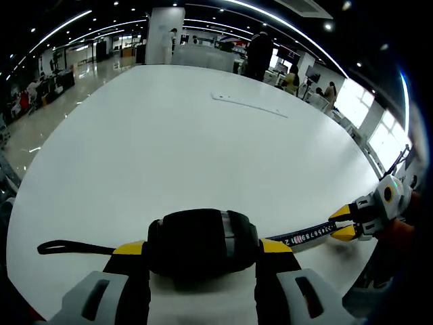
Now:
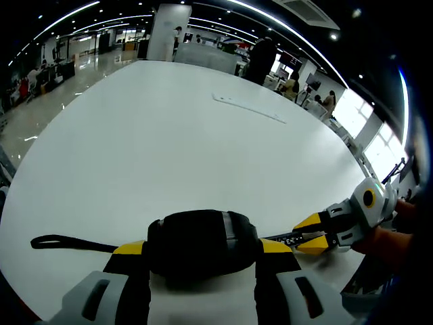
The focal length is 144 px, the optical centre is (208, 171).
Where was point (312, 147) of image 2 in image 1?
[316, 141]
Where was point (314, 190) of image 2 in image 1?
[320, 184]
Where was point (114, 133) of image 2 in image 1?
[115, 138]
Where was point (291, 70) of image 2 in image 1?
[290, 64]
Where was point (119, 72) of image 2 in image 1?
[118, 78]
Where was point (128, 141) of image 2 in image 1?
[129, 146]
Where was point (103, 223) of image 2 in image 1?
[106, 226]
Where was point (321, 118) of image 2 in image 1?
[324, 110]
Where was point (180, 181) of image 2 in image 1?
[181, 181]
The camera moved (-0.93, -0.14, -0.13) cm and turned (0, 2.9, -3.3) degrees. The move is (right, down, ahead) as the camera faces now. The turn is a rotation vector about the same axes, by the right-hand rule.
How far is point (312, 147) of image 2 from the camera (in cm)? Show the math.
Match in image 1: (316, 141)
Lens distortion: too large to triangulate
Depth by eye ≈ 42.8 cm
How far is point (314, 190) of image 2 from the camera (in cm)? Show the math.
Match in image 1: (320, 184)
Lens distortion: too large to triangulate
Depth by eye ≈ 26.8 cm
